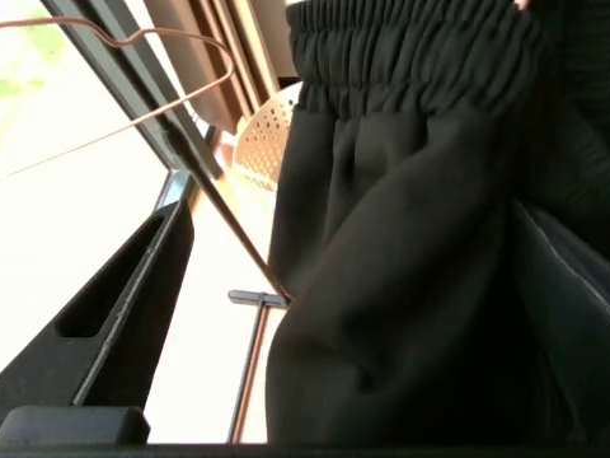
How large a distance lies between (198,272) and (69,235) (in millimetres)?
404

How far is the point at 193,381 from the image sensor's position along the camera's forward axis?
4.098 feet

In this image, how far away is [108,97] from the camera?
1242mm

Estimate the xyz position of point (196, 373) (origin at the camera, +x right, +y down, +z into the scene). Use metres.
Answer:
(-0.330, 0.439, 1.260)

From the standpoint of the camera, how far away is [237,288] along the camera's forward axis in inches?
53.94

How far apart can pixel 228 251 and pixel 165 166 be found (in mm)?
406

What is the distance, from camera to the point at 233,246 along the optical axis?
143.9cm

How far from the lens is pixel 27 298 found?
1.140 metres

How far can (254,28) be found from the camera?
51.23 inches

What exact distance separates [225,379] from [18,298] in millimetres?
603

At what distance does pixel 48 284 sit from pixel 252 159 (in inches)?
27.07

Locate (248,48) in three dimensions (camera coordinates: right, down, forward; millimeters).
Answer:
(-184, -585, 1349)

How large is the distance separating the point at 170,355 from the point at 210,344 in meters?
0.127

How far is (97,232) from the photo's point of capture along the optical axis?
1308mm

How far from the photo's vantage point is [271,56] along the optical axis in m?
1.427

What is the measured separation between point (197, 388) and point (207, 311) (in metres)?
0.239

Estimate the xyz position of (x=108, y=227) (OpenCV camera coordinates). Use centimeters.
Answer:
(-63.2, -0.6, 134.6)

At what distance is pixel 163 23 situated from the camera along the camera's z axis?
3.776 feet
